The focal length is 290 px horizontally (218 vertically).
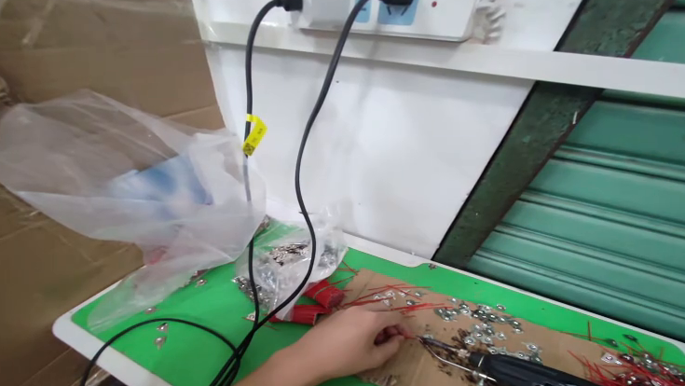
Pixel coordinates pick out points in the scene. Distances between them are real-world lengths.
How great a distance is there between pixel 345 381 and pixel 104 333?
1.050 ft

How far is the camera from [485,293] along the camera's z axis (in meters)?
0.399

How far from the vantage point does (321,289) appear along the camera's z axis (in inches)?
14.33

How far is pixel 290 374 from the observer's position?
227 millimetres

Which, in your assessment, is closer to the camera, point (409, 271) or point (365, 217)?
point (409, 271)

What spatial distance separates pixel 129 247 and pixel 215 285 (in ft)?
0.497

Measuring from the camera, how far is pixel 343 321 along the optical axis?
277 mm

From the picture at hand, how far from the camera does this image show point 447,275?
1.423ft

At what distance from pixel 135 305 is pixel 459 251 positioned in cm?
49.7

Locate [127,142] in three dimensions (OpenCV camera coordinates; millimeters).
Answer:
(-255, -74, 378)

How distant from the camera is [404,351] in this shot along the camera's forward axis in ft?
1.003

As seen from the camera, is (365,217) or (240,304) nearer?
(240,304)

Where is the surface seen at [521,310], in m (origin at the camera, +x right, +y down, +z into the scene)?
(0.262, 0.223, 0.380)

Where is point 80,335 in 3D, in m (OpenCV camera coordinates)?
(-0.339, 0.239, 0.327)

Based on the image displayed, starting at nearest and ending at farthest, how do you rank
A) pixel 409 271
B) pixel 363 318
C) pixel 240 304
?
pixel 363 318 → pixel 240 304 → pixel 409 271

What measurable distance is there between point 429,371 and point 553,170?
34.1 centimetres

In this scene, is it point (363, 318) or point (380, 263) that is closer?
point (363, 318)

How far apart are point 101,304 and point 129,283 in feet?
0.163

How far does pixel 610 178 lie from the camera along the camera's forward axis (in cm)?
33.5

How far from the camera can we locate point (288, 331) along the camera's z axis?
0.337 m

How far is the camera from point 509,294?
40.2cm

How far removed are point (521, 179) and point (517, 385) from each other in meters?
0.293

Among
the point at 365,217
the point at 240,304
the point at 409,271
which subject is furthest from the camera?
the point at 365,217
